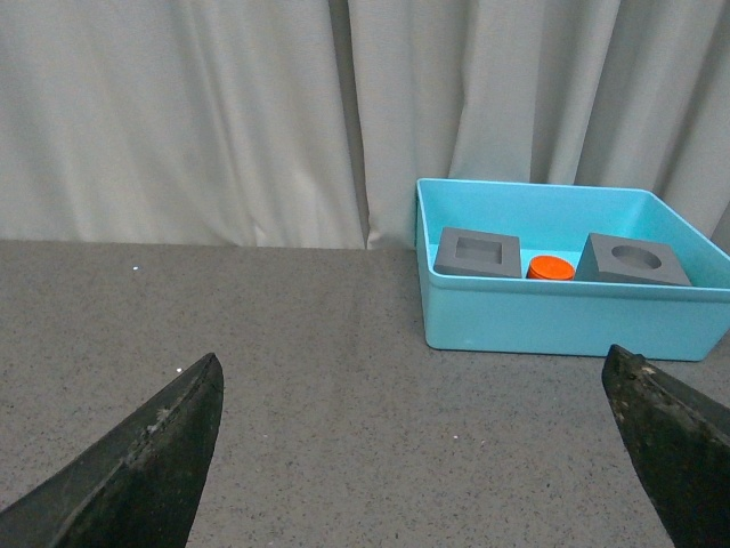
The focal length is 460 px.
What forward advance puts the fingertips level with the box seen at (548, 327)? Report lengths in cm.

29.6

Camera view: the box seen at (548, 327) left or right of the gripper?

right

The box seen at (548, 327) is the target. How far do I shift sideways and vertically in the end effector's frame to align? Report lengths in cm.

right by 17.6 and down by 20.3

